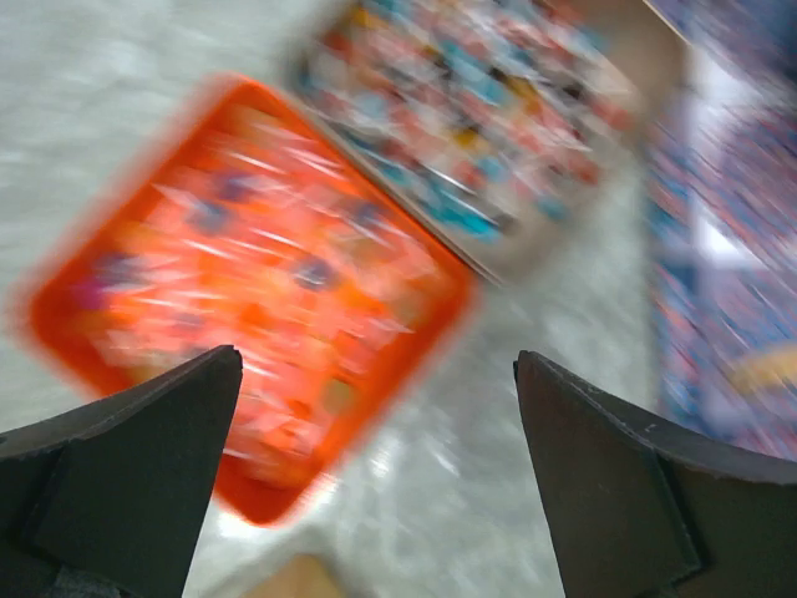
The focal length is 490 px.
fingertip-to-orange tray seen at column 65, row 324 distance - 22.5 centimetres
